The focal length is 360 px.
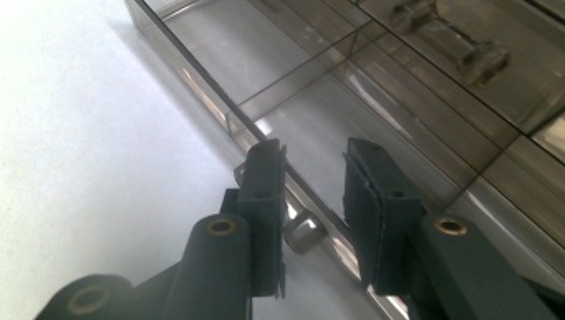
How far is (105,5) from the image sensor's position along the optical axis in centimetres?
17.1

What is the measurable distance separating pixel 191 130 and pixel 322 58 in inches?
2.54

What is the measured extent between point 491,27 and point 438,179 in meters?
0.061

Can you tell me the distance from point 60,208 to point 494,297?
0.131m

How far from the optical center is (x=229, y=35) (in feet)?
0.548

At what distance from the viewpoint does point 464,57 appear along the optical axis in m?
0.099

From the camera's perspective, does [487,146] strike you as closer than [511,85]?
No

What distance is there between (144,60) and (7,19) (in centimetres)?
7.1

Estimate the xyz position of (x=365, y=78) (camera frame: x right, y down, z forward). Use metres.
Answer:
(0.037, -0.036, 0.158)

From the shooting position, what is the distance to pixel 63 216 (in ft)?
0.409

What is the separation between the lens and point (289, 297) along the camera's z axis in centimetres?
11.8

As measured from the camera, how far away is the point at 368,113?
15.2cm

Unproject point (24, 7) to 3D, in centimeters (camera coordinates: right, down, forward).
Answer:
(-12.3, -7.2, 16.7)

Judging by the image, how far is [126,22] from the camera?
16.7 centimetres

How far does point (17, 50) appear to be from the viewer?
0.510 ft

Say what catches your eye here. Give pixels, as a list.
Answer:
- small knob (307, 231)

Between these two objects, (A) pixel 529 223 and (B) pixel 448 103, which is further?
(B) pixel 448 103

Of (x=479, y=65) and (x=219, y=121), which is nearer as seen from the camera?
(x=479, y=65)
